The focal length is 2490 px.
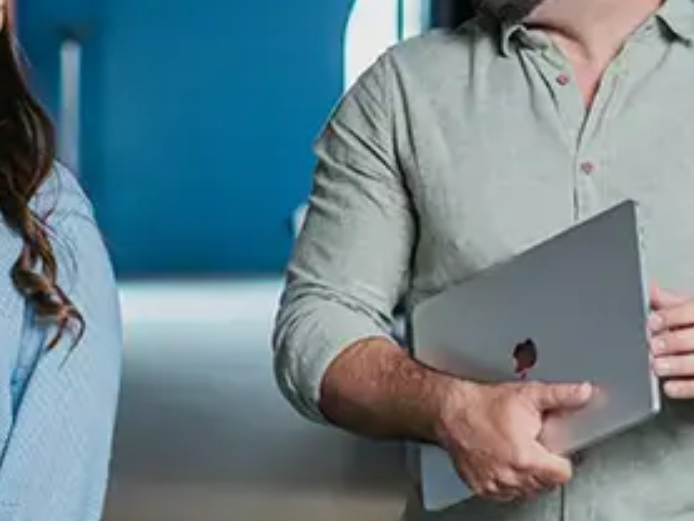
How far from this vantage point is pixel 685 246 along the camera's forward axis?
2.23 metres

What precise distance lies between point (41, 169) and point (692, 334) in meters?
0.62

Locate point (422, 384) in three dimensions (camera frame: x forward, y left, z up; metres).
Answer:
(2.16, -0.07, -0.11)

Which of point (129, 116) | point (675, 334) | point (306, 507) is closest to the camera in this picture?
point (675, 334)

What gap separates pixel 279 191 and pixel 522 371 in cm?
1848

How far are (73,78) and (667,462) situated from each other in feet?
60.2

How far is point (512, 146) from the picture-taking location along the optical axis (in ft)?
7.43

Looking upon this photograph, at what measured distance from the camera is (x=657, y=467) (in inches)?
88.4

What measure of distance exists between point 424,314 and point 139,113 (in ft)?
60.4

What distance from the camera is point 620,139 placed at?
2.26 m

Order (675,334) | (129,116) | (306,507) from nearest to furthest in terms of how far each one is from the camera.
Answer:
(675,334), (306,507), (129,116)

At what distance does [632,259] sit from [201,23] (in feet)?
62.6

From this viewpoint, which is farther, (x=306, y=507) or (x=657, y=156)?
(x=306, y=507)

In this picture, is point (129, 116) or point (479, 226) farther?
point (129, 116)

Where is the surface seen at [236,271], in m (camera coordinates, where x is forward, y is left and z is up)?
(20.77, 0.92, -0.09)

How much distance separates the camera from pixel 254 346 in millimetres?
14322

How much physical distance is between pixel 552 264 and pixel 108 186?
18.5 m

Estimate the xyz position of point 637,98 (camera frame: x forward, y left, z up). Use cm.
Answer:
(227, -26, 15)

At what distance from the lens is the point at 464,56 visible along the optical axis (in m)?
2.32

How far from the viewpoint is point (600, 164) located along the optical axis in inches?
88.6

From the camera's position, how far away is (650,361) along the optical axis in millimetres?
1957

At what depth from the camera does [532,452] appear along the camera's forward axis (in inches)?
81.0

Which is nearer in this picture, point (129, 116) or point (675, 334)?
point (675, 334)
